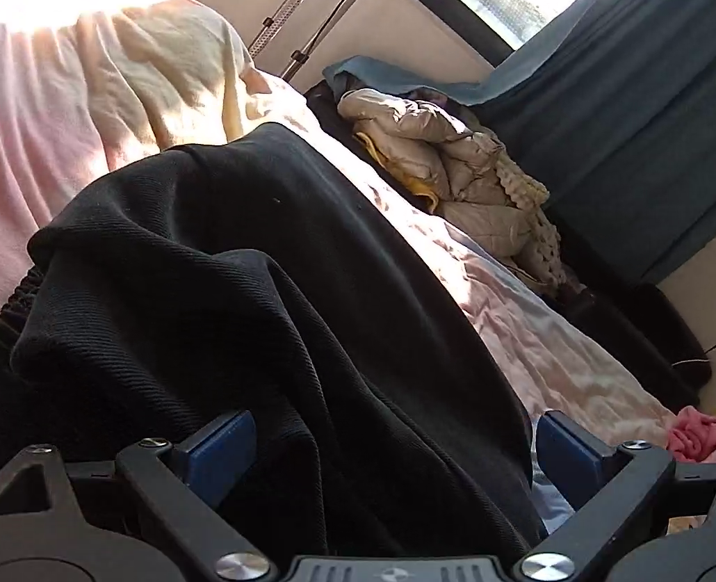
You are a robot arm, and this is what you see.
point [587, 385] depth value (feet) ... 2.4
point [359, 5] behind point [126, 155] (depth) (feet) ... 4.0
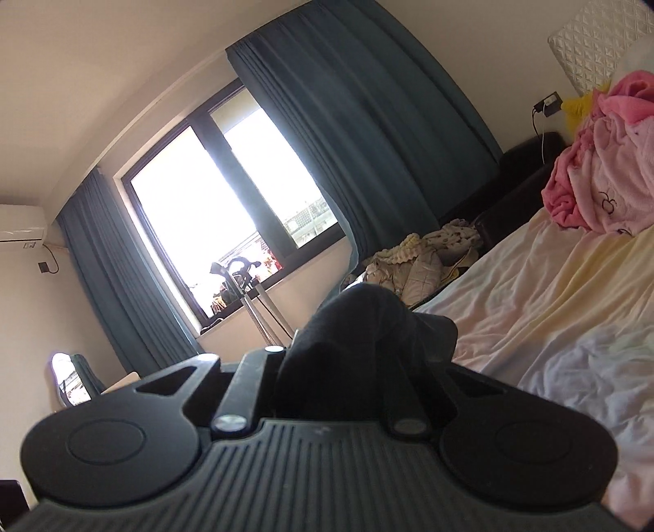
point [316, 235] depth value (feet) ... 6.4
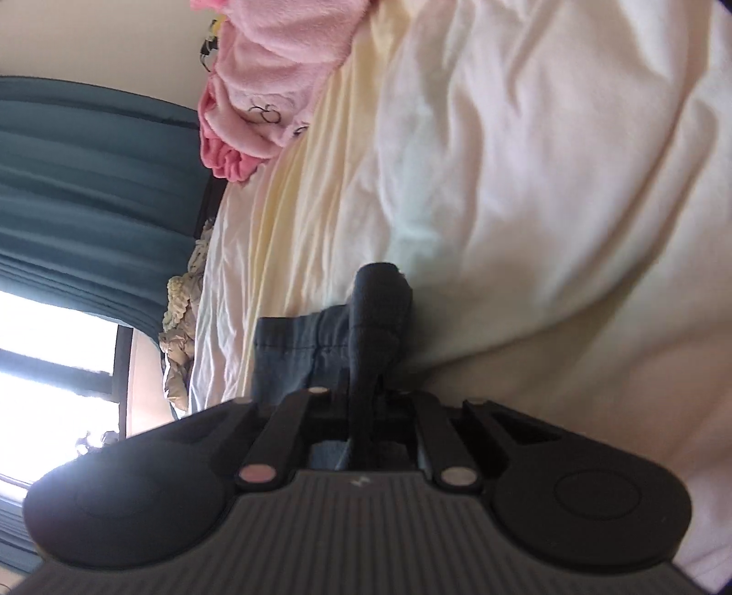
point [173, 168] depth value (feet) ... 4.9
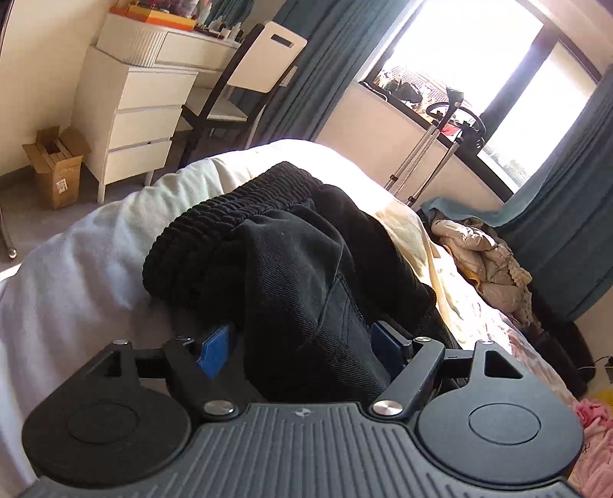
point [382, 51] depth value (feet) ... 4.8
